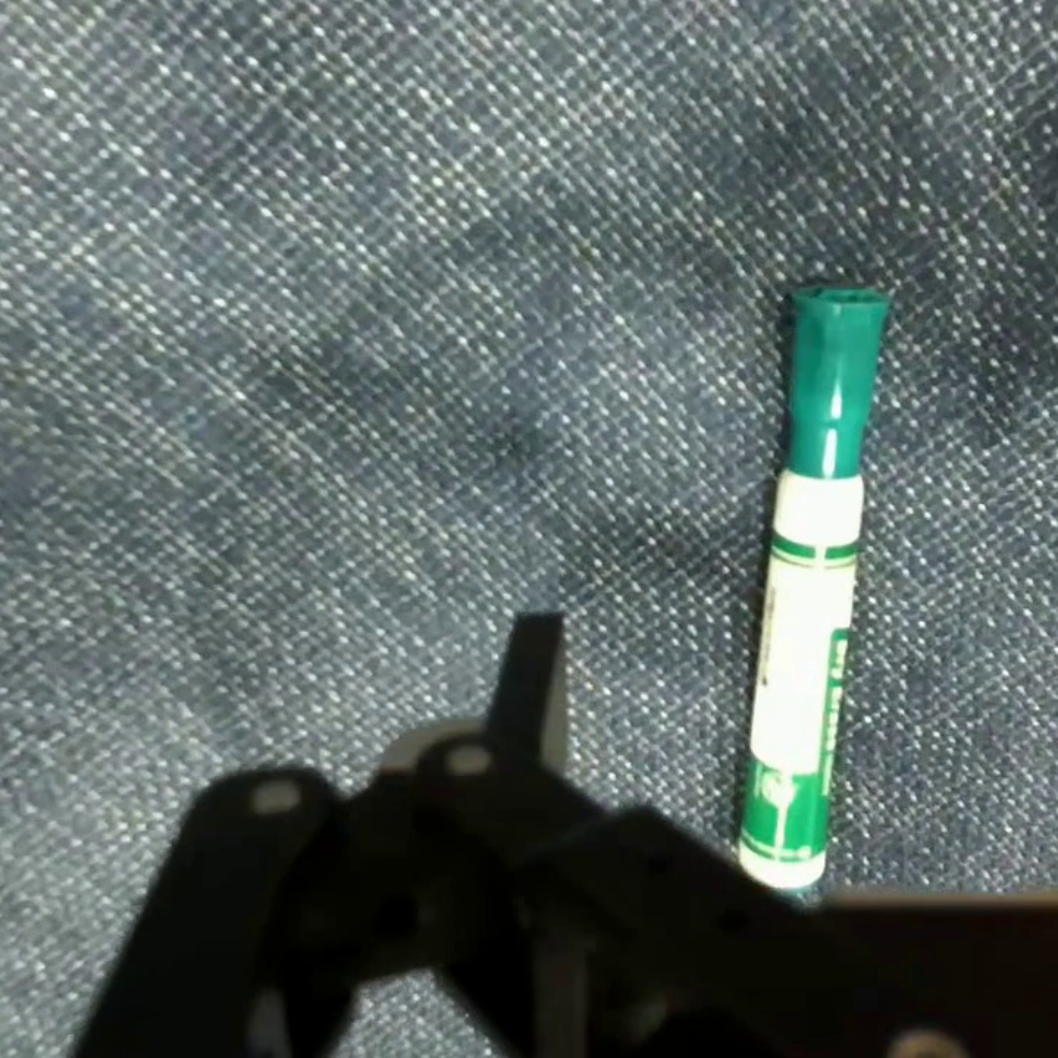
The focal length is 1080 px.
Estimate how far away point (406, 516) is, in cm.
20.9
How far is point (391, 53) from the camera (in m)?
0.178
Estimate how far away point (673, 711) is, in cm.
23.0
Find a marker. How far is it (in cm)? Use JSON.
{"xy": [841, 310], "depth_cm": 18.4}
